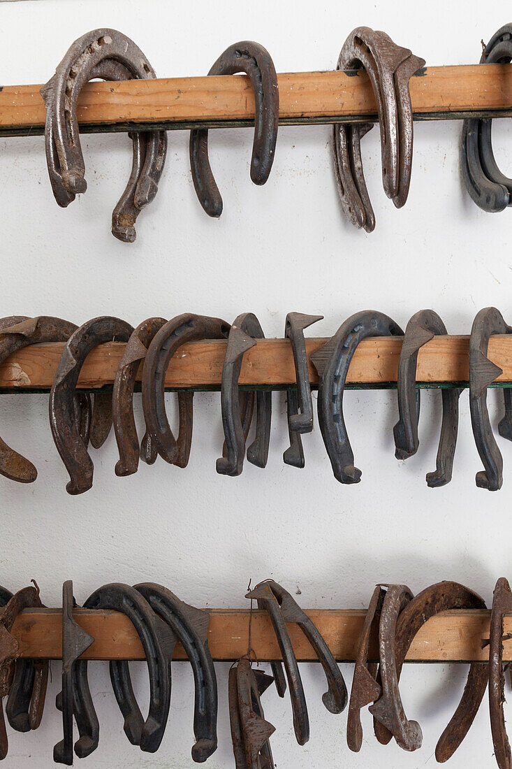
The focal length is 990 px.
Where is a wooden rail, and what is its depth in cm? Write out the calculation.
Location: (235, 628)
Opposite edges: (12, 632), (508, 640)
Apparent size = √((508 - 12)² + (640 - 632)²) = 496 px
Physical size ≈ 39.0 cm
Depth = focal length × physical size / apparent size = 990 × 39.0 / 496 = 77.8 cm
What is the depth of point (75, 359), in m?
0.72
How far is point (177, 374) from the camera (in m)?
0.74
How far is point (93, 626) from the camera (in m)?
0.78
